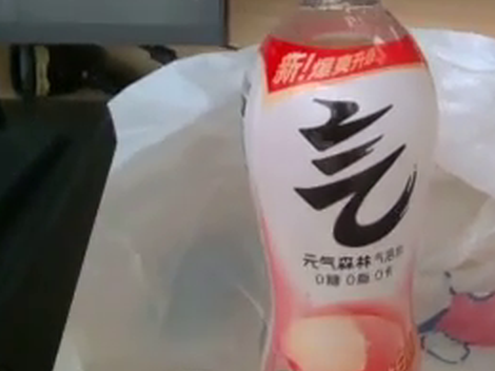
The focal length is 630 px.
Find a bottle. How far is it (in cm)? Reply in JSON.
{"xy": [341, 94], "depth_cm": 18.0}
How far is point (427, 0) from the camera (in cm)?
50.9
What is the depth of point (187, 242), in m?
0.28
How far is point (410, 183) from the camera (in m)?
0.20
